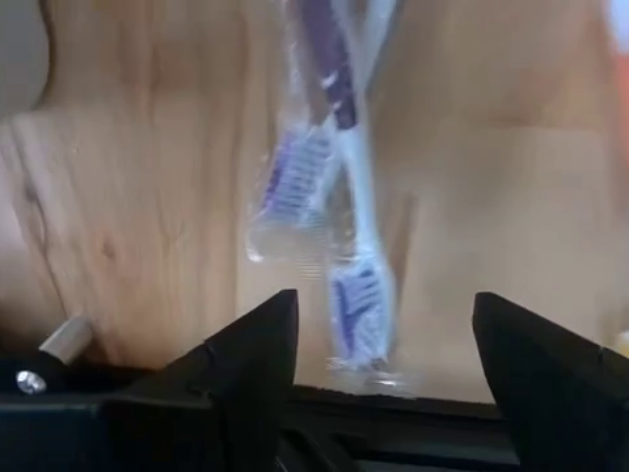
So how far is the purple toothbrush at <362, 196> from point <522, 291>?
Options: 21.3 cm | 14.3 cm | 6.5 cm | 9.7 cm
6.5 cm
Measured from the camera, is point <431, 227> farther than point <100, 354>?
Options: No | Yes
No
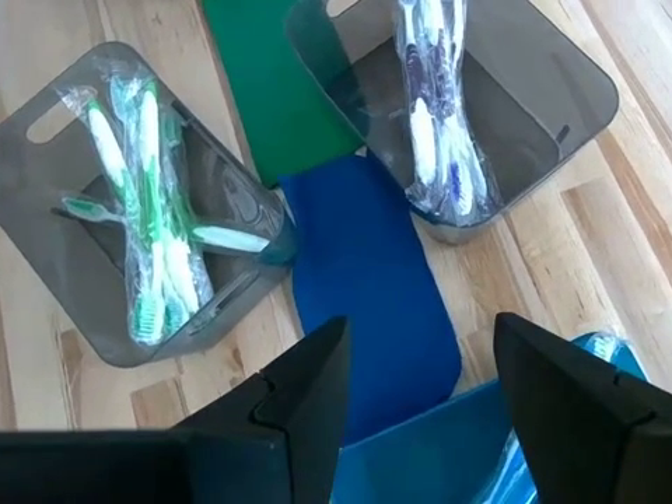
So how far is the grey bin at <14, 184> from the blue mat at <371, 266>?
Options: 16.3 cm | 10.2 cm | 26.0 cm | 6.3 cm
26.0 cm
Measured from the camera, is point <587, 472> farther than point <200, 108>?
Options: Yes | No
No
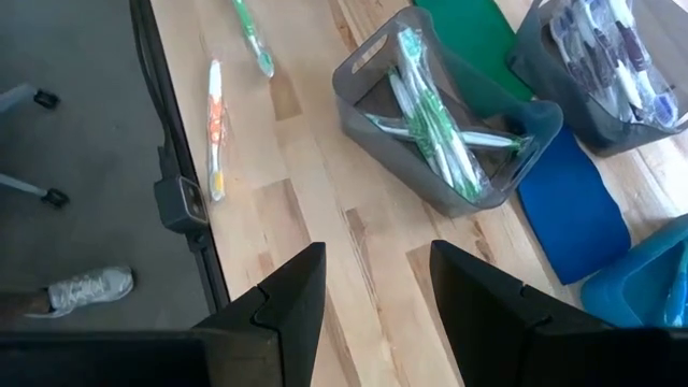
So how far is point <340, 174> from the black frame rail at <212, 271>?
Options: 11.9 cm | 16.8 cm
16.8 cm
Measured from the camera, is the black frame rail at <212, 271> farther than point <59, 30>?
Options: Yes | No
No
